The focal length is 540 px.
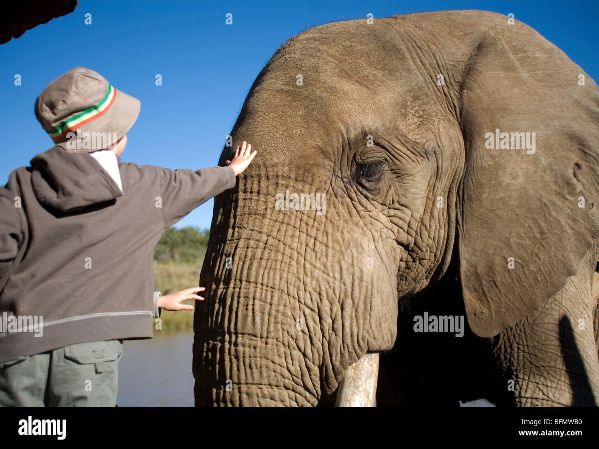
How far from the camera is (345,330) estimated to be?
10.4 ft

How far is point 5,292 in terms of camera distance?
2148 mm

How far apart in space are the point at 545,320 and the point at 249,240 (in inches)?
92.0

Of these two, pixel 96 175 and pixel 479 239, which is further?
pixel 479 239

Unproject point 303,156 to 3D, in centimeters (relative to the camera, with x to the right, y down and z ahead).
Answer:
(2, -41, 326)

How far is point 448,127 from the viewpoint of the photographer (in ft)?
12.0

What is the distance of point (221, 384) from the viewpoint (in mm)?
3010

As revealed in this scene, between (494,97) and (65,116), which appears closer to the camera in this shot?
(65,116)

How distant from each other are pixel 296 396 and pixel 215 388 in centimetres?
46

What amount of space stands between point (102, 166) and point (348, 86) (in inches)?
71.7

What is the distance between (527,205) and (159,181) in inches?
97.0

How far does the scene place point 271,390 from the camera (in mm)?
2983

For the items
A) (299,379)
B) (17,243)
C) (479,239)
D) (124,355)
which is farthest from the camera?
(124,355)

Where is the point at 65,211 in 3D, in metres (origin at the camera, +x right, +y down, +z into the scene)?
(-0.95, -0.05, 2.19)

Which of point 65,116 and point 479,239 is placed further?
point 479,239

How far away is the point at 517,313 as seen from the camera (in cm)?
371

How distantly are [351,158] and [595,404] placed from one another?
2.58 meters

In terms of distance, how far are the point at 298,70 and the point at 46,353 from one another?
233 centimetres

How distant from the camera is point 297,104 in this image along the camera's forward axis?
3379mm

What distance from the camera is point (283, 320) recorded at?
10.0ft

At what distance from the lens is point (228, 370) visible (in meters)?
2.98

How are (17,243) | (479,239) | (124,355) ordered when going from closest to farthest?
(17,243) → (479,239) → (124,355)

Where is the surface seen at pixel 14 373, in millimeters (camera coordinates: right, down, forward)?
(-1108, 580, 2091)
